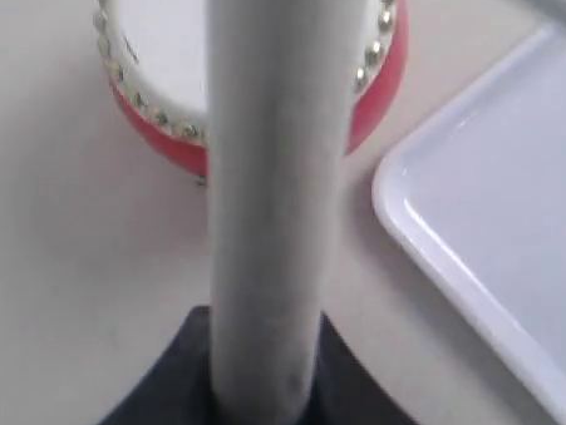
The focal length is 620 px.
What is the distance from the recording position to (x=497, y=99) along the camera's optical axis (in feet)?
1.07

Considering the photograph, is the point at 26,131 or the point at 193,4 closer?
the point at 193,4

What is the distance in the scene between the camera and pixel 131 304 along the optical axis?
0.33m

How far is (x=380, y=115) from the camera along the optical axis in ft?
0.92

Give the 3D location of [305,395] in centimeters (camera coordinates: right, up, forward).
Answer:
(0.3, -2.6, 9.0)

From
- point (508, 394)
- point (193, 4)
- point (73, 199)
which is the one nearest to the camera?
point (193, 4)

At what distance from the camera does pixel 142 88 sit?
0.24m

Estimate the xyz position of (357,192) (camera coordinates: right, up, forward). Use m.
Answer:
(0.039, 0.011, 0.327)

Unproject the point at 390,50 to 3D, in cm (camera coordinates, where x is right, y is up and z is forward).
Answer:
(4.6, 6.8, 26.1)

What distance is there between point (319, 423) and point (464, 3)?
0.30 m

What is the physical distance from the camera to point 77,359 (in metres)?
0.33

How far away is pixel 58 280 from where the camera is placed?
33.5cm

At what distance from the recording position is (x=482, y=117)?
1.066 ft

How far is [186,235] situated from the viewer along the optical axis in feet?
1.09

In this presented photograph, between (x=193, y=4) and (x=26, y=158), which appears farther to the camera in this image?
(x=26, y=158)

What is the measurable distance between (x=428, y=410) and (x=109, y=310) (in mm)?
170

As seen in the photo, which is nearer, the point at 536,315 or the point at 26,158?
the point at 536,315

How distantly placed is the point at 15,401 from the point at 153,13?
0.715 feet

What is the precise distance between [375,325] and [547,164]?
119 millimetres

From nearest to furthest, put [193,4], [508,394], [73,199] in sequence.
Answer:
[193,4] < [508,394] < [73,199]

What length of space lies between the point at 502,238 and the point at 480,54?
0.323 feet

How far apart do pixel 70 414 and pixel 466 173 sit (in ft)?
0.79

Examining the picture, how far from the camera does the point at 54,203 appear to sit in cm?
34.1
